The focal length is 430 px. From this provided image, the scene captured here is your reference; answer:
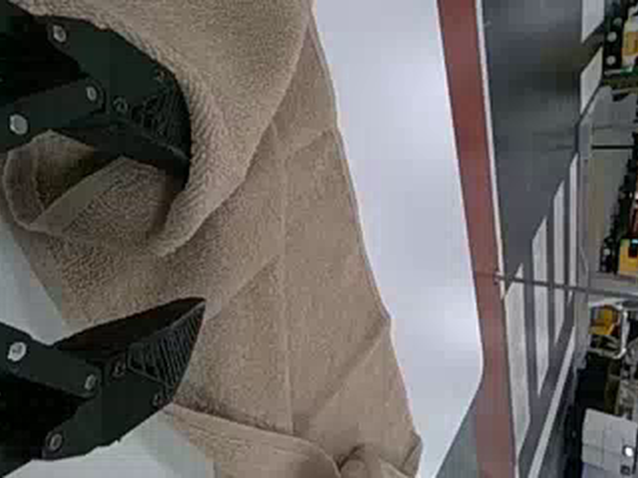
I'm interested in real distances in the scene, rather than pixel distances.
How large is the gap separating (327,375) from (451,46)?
249.0cm

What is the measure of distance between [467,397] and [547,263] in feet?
15.47

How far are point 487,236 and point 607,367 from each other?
6381 millimetres

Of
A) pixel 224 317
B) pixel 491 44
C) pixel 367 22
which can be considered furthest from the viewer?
pixel 491 44

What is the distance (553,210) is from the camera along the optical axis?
15.535 feet

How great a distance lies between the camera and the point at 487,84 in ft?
9.46

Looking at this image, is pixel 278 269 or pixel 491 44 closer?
pixel 278 269

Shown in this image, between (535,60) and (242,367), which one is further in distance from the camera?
(535,60)

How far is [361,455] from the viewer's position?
0.40 m

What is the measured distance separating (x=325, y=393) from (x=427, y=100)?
31.5cm

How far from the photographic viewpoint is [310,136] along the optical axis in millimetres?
324

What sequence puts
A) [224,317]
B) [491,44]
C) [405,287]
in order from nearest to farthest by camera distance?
[224,317] → [405,287] → [491,44]

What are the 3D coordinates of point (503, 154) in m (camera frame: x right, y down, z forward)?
(1.452, -0.668, 3.277)

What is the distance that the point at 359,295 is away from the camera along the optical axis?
390 millimetres

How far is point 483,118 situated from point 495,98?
276 mm

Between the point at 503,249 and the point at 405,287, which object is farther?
the point at 503,249

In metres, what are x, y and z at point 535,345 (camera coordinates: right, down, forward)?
(2.399, 1.186, 4.586)

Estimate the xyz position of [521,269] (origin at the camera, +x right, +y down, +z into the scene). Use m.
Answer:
(1.918, 0.293, 3.934)

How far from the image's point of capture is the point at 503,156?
328.0cm

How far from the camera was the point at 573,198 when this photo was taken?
18.120 ft

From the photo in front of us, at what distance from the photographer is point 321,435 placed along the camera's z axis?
0.37 m

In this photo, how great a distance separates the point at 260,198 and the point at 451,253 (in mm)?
333

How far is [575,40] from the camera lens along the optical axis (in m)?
4.91
